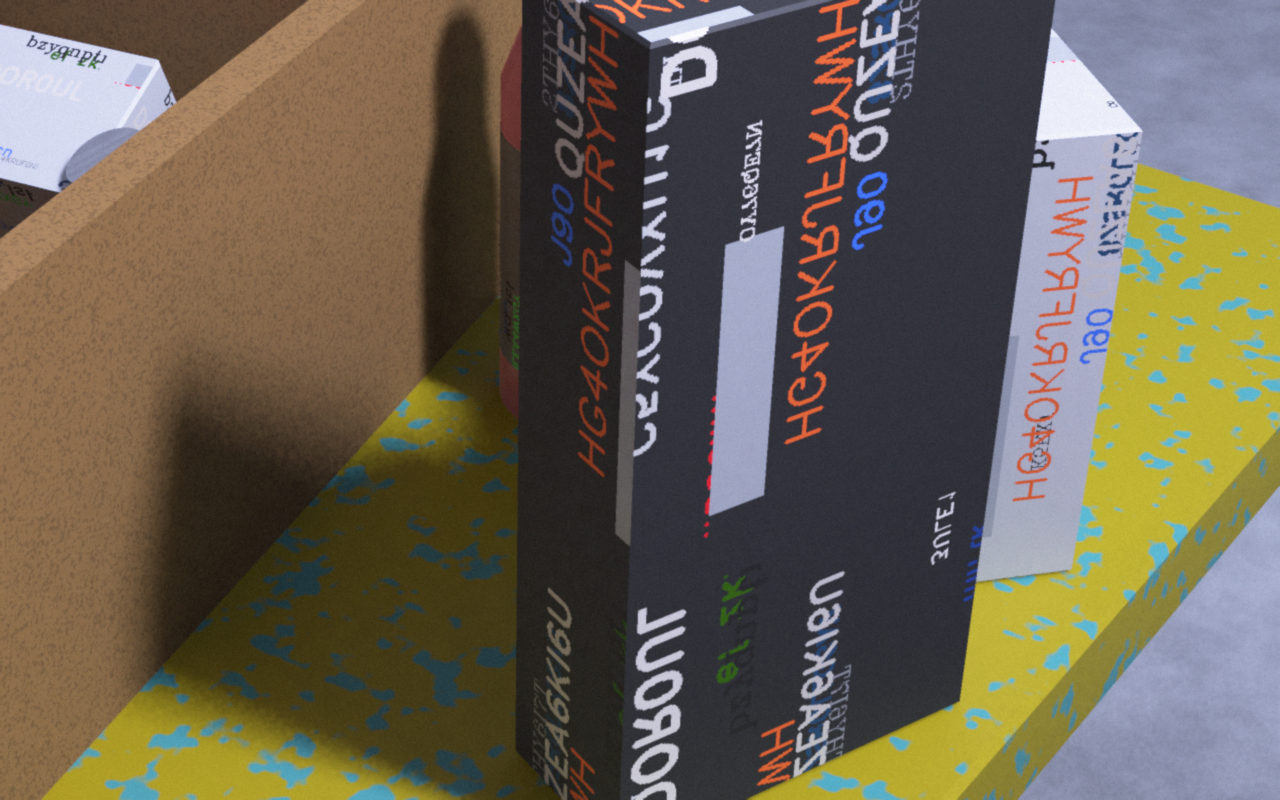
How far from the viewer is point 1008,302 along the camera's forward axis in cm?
50.1

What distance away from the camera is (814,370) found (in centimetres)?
47.7

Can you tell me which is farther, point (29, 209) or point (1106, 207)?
point (29, 209)

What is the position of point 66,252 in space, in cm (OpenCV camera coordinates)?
(-11.1, -2.9, 48.2)

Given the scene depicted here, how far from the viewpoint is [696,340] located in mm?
454

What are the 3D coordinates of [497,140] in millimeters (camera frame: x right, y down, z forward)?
(-39, -70, 674)

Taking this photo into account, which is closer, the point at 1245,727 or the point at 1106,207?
the point at 1106,207

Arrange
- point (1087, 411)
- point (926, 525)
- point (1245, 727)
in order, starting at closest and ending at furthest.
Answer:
point (926, 525) → point (1087, 411) → point (1245, 727)

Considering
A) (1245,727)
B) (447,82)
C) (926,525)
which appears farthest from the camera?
(1245,727)

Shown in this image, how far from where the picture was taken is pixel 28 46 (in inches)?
24.71

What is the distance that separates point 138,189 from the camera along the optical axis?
50.2cm

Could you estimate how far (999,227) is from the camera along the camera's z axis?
0.488 meters

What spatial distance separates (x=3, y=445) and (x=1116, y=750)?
1.128 meters

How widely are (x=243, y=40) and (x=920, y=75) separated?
0.295 metres

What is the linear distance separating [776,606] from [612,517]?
1.97 inches

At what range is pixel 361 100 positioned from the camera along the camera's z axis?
0.589 m

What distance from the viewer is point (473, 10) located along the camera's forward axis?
0.638 m

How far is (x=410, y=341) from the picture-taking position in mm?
651

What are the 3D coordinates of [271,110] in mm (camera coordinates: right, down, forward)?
(-81, -64, 548)

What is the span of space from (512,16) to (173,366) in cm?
17.4

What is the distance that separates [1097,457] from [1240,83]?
1.727 metres

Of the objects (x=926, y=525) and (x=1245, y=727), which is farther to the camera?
(x=1245, y=727)

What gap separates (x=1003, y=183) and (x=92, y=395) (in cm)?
18.7
